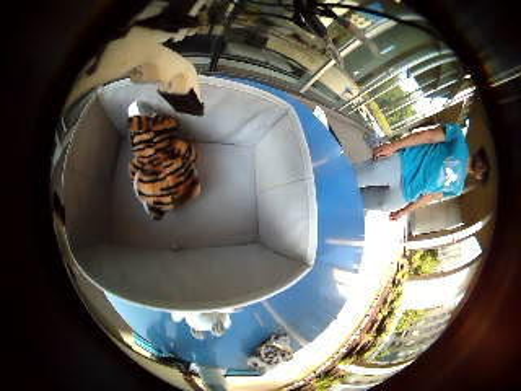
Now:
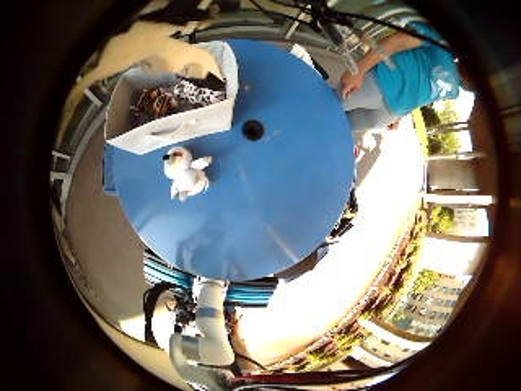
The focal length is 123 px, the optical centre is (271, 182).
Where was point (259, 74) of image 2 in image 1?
hidden
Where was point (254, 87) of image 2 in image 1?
hidden
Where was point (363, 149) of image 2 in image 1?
hidden
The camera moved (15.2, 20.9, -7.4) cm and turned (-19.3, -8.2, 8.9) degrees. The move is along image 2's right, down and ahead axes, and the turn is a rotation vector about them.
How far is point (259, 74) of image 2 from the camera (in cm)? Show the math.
In image 1: hidden, so can't triangulate
Depth: about 38.6 cm
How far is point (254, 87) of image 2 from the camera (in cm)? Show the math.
In image 1: hidden, so can't triangulate
Depth: about 38.2 cm
